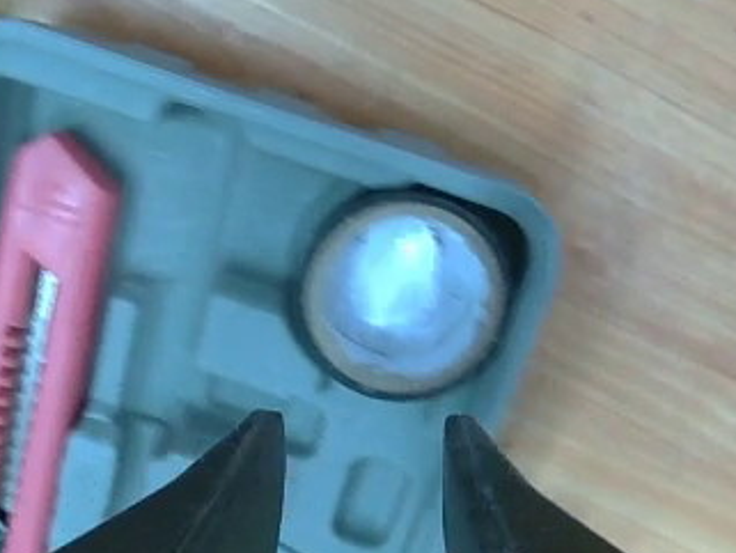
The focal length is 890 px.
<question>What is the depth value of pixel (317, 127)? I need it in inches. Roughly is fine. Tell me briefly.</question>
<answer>6 inches.</answer>
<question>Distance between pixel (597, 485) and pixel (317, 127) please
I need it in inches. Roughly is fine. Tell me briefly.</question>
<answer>4 inches or so.</answer>
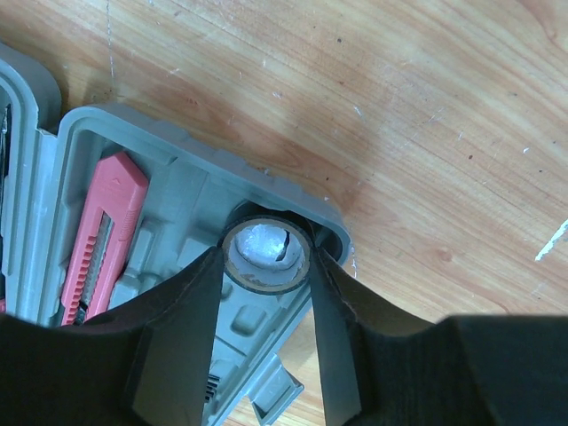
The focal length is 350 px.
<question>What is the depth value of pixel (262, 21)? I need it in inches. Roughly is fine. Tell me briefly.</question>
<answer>5 inches.</answer>
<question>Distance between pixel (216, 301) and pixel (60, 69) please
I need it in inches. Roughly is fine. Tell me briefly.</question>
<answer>4 inches or so.</answer>
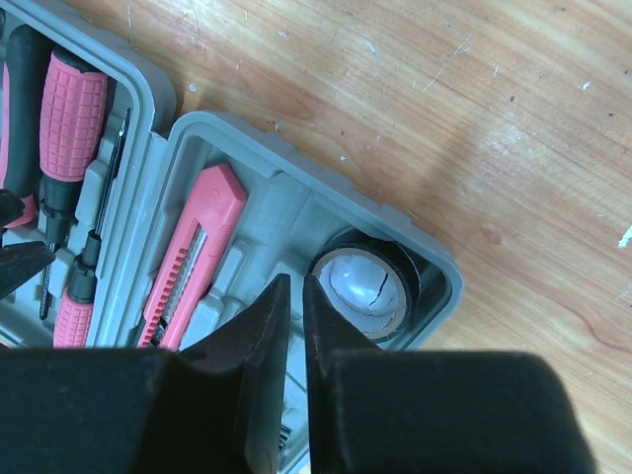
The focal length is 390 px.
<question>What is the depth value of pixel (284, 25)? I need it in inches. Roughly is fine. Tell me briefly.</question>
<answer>5 inches.</answer>
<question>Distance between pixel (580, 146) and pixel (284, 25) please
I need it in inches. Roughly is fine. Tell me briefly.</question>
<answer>4 inches or so.</answer>
